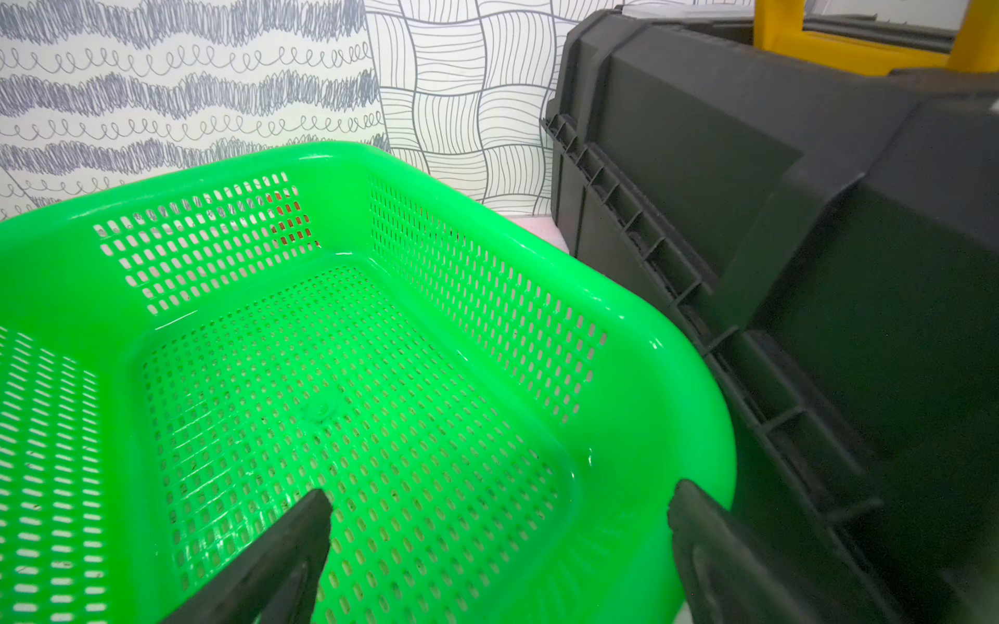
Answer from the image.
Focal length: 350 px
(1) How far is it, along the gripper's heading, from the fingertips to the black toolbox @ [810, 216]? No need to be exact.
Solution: 4 centimetres.
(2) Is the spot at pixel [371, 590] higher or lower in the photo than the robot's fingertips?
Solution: Lower.
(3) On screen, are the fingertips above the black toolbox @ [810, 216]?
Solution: No.
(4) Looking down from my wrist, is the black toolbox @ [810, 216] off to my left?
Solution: No.
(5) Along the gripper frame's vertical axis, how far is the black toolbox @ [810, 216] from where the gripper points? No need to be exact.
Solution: Up by 6 centimetres.
